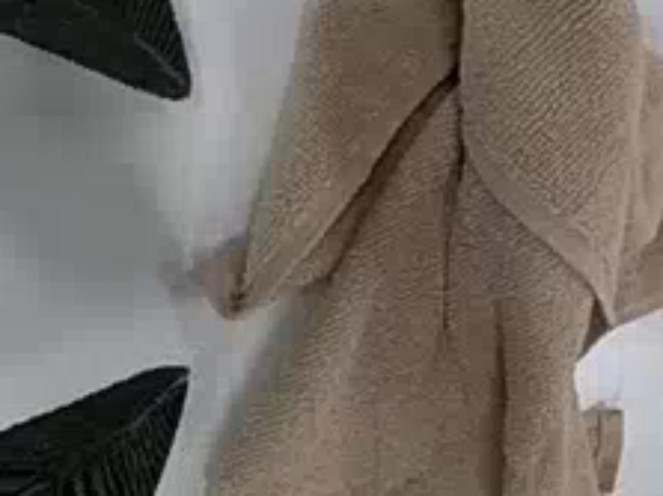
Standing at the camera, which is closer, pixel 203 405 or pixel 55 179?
pixel 55 179

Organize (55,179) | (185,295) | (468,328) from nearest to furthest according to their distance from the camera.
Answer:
(55,179) < (185,295) < (468,328)

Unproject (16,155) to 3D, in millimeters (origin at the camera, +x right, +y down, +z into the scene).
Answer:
(-84, -25, 187)

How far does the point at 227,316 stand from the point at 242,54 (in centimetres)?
8.6

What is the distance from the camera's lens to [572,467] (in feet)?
0.913

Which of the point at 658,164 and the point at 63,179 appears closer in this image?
the point at 63,179

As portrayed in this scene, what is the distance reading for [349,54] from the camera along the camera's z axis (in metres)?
0.213

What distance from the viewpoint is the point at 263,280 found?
0.718 ft

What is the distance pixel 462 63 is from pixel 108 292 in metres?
0.135

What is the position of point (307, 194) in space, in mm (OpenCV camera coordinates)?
(-7, -18, 221)

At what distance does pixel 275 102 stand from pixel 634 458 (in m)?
0.305

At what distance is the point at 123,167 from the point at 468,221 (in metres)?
0.116

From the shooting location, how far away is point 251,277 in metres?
0.218

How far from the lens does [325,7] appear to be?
0.675 ft

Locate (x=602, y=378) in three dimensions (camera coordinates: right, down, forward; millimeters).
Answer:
(145, 71, 329)

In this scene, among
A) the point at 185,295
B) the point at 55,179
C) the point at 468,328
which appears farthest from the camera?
the point at 468,328

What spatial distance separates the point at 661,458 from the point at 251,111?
1.105ft

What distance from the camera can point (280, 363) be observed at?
24.1 centimetres

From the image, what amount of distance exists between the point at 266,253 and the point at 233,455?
3.05 inches

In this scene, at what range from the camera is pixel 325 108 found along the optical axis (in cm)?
21.6

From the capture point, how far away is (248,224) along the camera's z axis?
22.0 centimetres

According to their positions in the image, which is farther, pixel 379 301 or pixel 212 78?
pixel 379 301

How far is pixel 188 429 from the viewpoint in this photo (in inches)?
9.14
